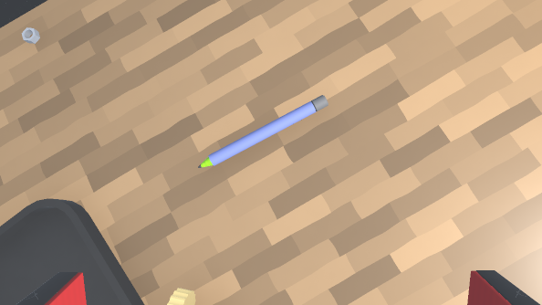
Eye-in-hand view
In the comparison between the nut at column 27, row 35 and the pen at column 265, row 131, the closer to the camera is the pen.
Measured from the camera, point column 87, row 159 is 34 centimeters away.
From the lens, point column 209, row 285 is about 30 centimeters away.
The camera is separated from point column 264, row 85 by 33 centimeters.
